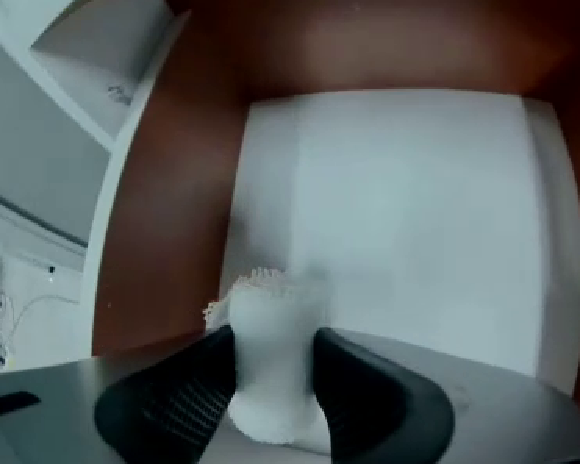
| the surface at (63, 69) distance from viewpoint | 2.3 in |
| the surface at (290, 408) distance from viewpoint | 4.2 in |
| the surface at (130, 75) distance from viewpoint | 3.5 in |
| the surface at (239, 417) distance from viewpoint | 4.2 in |
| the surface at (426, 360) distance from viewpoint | 2.8 in |
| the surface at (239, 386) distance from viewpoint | 4.2 in |
